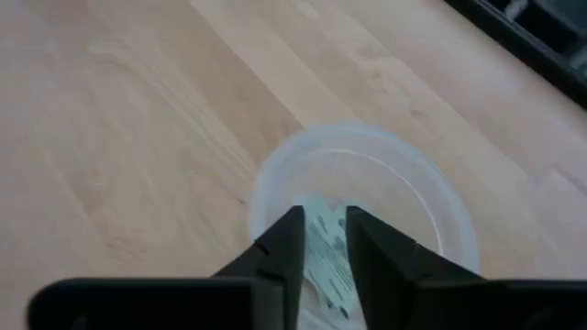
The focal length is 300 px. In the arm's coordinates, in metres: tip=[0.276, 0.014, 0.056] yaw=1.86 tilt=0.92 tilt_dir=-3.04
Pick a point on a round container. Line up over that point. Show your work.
Round container: at (368, 157)
Where the gripper would land: (282, 261)
Gap right in the image ≈ 0.062 m
Gap up in the image ≈ 0.079 m
Image right, in the arm's axes = (cos(yaw), sin(yaw)) = (cos(1.86), sin(1.86)) = (-0.285, 0.958)
Image up, in the arm's axes = (-sin(yaw), cos(yaw)) = (-0.958, -0.285)
Move = gap right · image right + gap up · image up = 0.062 · (-0.285, 0.958) + 0.079 · (-0.958, -0.285) = (-0.093, 0.037) m
Goal = tip + move = (0.276, 0.014) + (-0.093, 0.037) = (0.183, 0.051) m
Length of the move = √((-0.093)² + 0.037²) = 0.100 m
Lined up already (within 0.02 m)? 0.100 ≥ 0.02, so no
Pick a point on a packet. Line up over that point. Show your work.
Packet: at (327, 249)
Where the gripper would land: (282, 261)
Gap right in the image ≈ 0.025 m
Gap up in the image ≈ 0.006 m
Image right, in the arm's axes = (cos(yaw), sin(yaw)) = (cos(1.86), sin(1.86)) = (-0.285, 0.958)
Image up, in the arm's axes = (-sin(yaw), cos(yaw)) = (-0.958, -0.285)
Move = gap right · image right + gap up · image up = 0.025 · (-0.285, 0.958) + 0.006 · (-0.958, -0.285) = (-0.013, 0.022) m
Goal = tip + move = (0.276, 0.014) + (-0.013, 0.022) = (0.263, 0.036) m
Length of the move = √((-0.013)² + 0.022²) = 0.026 m
Lined up already (within 0.02 m)? 0.026 ≥ 0.02, so no
